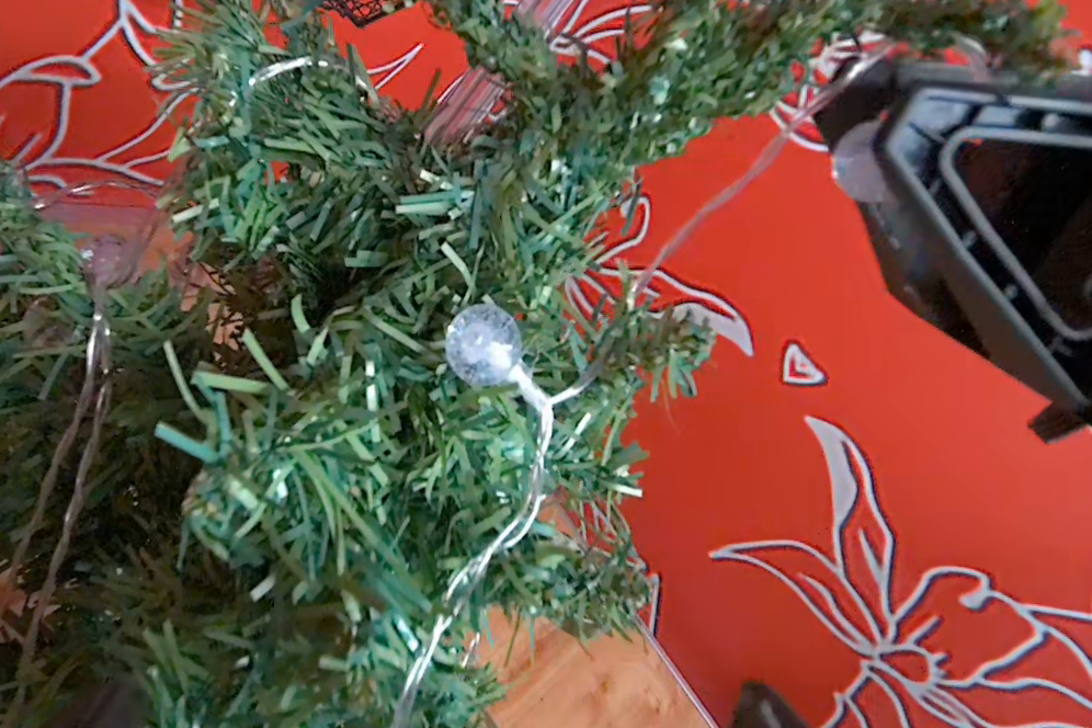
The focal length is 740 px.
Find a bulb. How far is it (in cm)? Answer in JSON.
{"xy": [486, 354], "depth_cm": 16.1}
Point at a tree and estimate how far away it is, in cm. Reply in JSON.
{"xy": [296, 477], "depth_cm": 13.6}
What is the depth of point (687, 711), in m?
0.665
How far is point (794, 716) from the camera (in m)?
0.086
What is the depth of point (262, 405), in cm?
14.1
